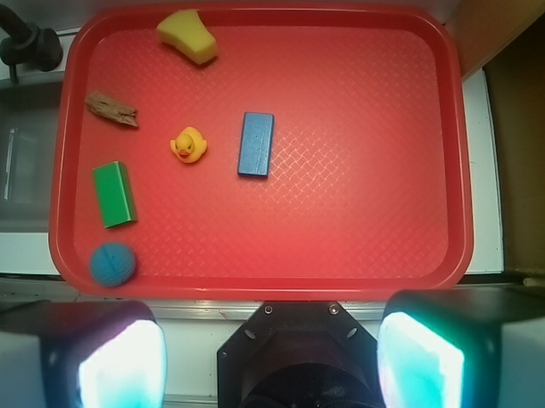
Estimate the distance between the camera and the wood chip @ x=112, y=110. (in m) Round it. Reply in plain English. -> The wood chip @ x=112, y=110 sits about 0.30 m away.
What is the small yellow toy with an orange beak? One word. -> Duck
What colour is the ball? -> Blue
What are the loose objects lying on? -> A red plastic tray
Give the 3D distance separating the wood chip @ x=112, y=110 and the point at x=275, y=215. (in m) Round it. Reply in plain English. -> About 0.20 m, straight-line.
